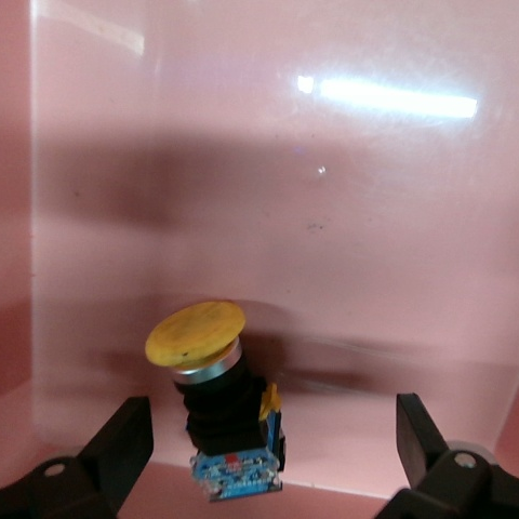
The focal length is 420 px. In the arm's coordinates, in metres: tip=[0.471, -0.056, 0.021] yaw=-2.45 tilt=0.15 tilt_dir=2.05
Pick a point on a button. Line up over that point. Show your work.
Button: pixel (220, 406)
Where the gripper would land: (277, 397)
Error right in the picture ≈ -0.021 m
Error up in the picture ≈ 0.006 m (as if seen from straight overhead; perspective puts the point's pixel below the landing spot)
Picture right, in the arm's axes = (cos(yaw), sin(yaw)) = (cos(-2.45), sin(-2.45)) = (-0.770, -0.638)
Picture up, in the arm's axes = (-sin(yaw), cos(yaw)) = (0.638, -0.770)
Move = error right × picture right + error up × picture up = -0.021 × (-0.770, -0.638) + 0.006 × (0.638, -0.770) = (0.020, 0.009) m
Target = tip + move = (0.471, -0.056) + (0.020, 0.009) = (0.491, -0.047) m
Length of the move = √(0.020² + 0.009²) = 0.022 m
Already lined up (within 0.02 m)? 0.022 ≥ 0.02, so no
